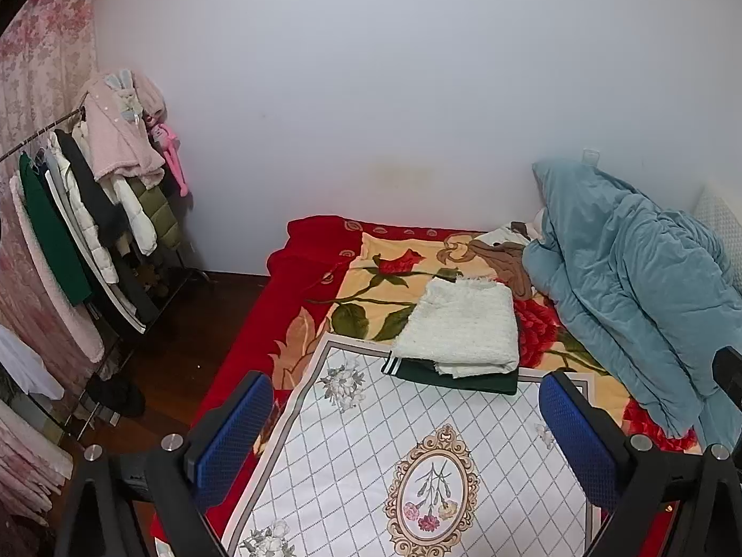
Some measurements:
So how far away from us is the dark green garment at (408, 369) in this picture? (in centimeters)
85.6
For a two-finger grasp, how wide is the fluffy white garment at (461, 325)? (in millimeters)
278
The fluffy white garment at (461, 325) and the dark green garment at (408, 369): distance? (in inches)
7.7
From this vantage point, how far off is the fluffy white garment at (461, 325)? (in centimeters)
78.2
